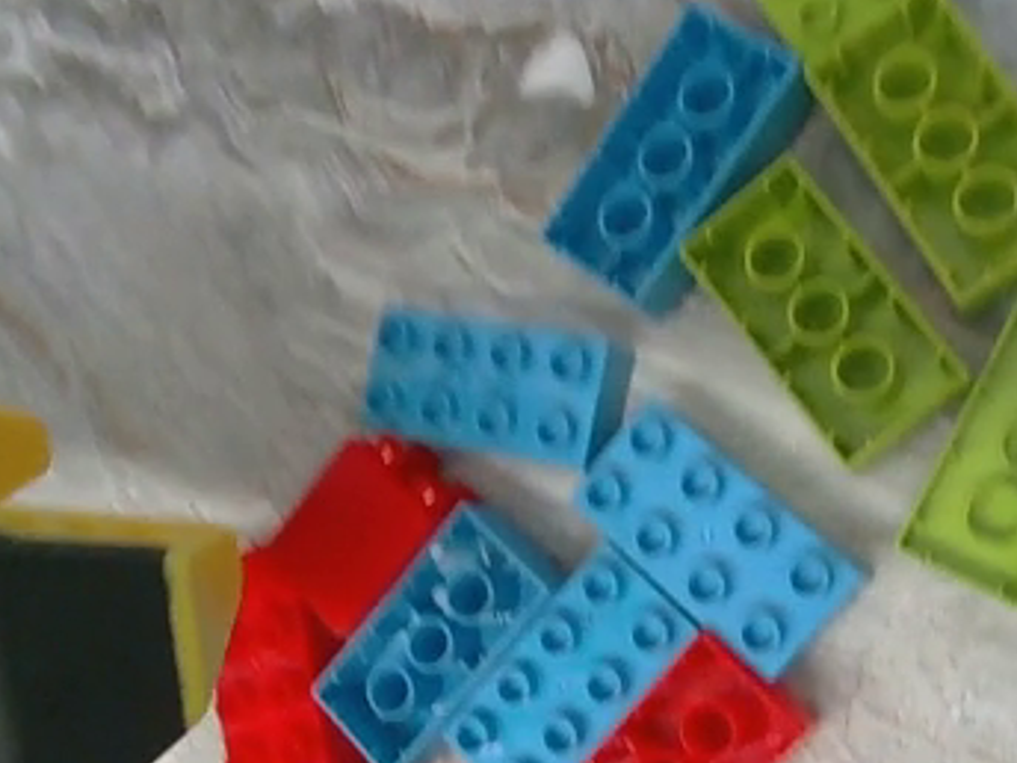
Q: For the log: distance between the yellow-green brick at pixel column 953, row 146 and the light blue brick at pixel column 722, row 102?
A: roughly 5.3 centimeters
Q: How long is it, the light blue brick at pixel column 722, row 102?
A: roughly 6.3 centimeters
